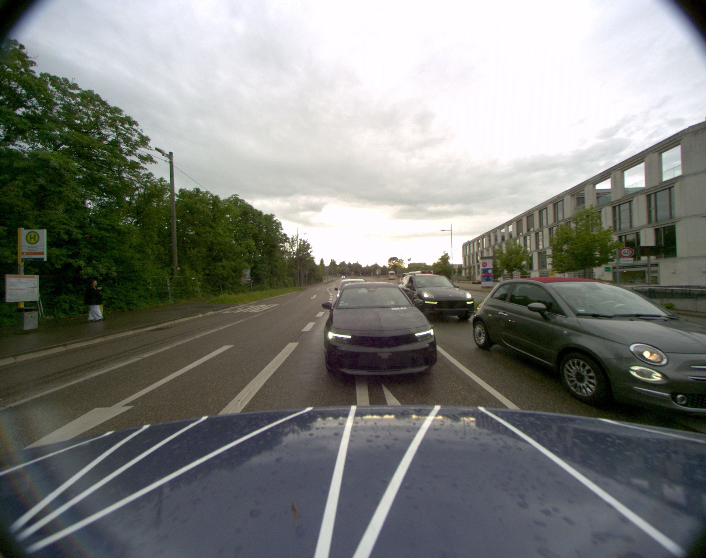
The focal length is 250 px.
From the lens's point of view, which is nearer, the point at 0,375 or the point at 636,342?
the point at 636,342

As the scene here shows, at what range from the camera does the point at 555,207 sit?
4312 cm

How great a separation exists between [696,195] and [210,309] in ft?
140

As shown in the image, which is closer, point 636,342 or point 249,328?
point 636,342

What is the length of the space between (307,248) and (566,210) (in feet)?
161

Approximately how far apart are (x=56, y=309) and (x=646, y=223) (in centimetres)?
4957

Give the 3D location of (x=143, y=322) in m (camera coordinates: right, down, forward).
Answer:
(-9.00, 1.73, 10.56)

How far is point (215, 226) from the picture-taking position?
85.7 ft

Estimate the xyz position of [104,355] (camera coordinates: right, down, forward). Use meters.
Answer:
(-6.42, 1.90, 6.37)

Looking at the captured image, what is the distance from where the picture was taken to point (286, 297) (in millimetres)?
25392

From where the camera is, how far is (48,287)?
10862 mm

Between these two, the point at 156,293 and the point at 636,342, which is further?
the point at 156,293

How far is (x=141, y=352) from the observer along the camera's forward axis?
661 centimetres

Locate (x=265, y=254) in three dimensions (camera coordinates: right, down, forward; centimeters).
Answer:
(-1397, -427, 3878)

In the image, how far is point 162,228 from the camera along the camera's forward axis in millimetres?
20241

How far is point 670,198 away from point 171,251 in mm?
49652

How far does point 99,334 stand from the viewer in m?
8.22

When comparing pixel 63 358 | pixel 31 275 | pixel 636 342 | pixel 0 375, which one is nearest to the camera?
pixel 636 342

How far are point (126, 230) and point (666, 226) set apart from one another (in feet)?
152

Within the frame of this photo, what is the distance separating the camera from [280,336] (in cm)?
761

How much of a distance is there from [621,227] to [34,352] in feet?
163

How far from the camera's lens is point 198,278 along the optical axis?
20892 millimetres

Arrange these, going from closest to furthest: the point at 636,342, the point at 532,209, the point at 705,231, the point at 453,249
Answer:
the point at 636,342
the point at 705,231
the point at 453,249
the point at 532,209
